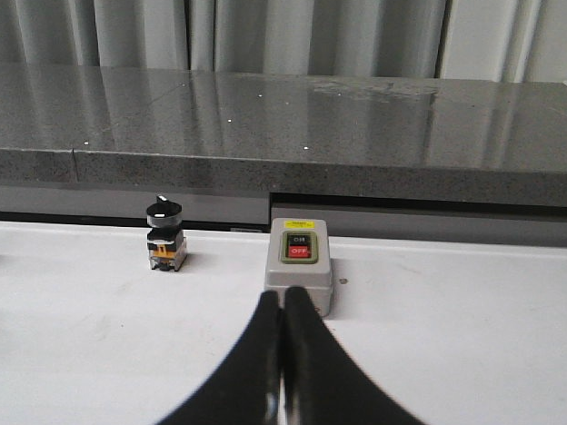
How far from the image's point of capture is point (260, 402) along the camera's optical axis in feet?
0.218

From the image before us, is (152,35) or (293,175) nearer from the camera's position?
(293,175)

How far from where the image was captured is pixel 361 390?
71 mm

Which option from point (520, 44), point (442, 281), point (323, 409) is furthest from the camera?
point (520, 44)

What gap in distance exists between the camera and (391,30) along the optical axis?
1023 mm

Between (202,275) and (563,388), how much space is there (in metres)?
0.324

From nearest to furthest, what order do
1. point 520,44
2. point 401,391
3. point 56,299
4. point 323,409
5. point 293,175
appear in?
point 323,409 < point 401,391 < point 56,299 < point 293,175 < point 520,44

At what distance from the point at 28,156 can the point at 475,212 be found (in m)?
0.515

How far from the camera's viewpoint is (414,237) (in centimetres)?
54.0

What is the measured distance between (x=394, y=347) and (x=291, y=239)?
0.132 m

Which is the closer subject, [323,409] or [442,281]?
[323,409]

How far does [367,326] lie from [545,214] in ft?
0.901

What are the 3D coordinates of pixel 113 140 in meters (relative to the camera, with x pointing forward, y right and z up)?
(0.545, -0.208, 0.088)

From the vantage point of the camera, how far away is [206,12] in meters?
0.987

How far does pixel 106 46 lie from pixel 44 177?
2.107 ft

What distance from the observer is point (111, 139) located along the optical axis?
54.9 centimetres

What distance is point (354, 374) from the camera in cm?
7.6

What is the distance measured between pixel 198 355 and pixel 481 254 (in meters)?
0.333

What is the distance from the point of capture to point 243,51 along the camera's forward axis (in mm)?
1054

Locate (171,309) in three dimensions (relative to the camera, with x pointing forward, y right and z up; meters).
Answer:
(0.412, -0.103, -0.088)

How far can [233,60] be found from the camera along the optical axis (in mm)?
1049

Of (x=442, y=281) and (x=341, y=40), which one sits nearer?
(x=442, y=281)

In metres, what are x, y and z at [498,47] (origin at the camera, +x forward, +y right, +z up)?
(0.999, 0.479, 0.368)
